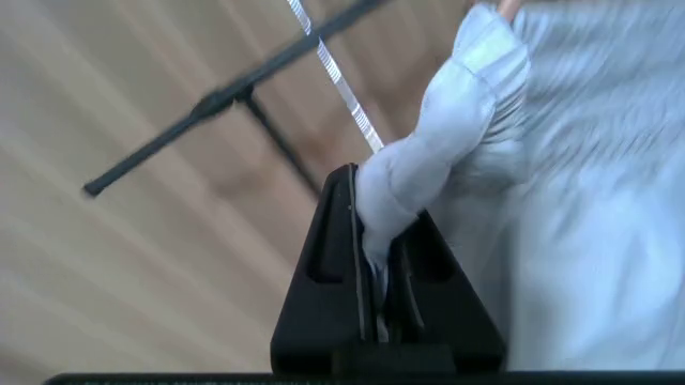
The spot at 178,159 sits 700 millimeters from the camera.
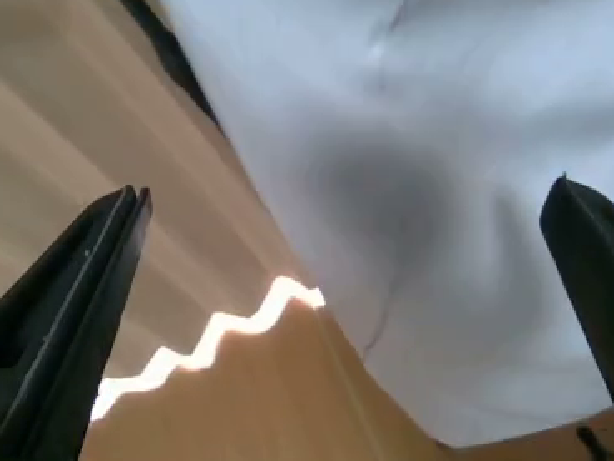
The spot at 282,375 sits 1180 millimeters from the camera.
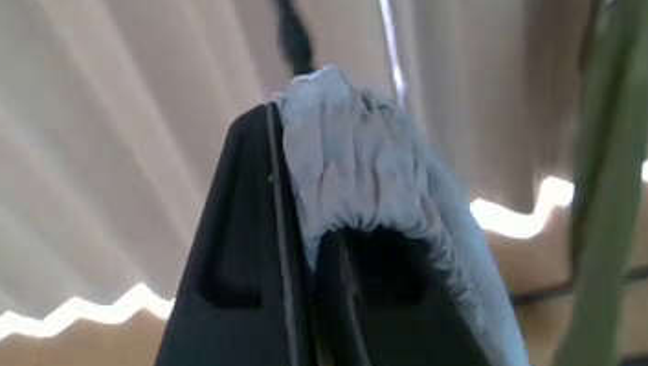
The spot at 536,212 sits 1239 millimeters from the camera.
